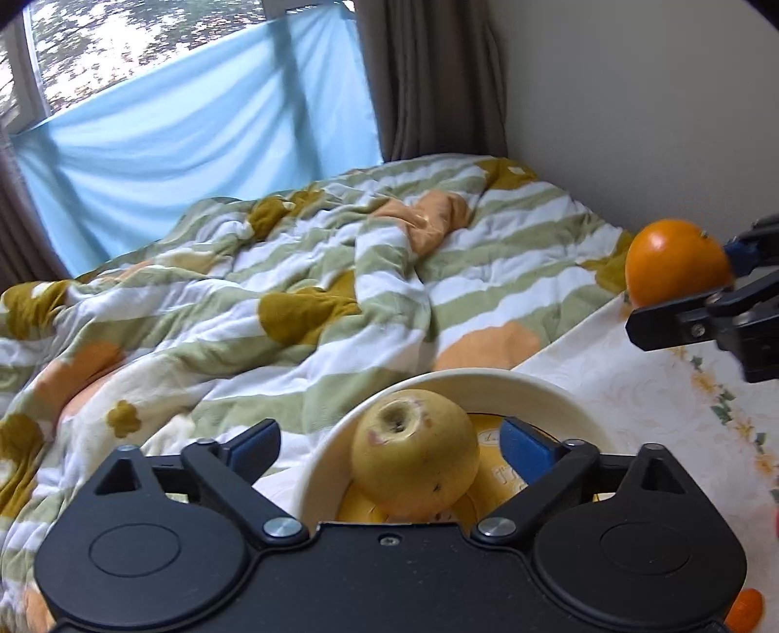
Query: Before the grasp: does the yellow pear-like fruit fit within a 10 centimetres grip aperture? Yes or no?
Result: yes
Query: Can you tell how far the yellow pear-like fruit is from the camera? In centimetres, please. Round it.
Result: 17
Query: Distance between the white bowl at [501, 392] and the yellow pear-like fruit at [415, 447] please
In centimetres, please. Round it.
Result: 8
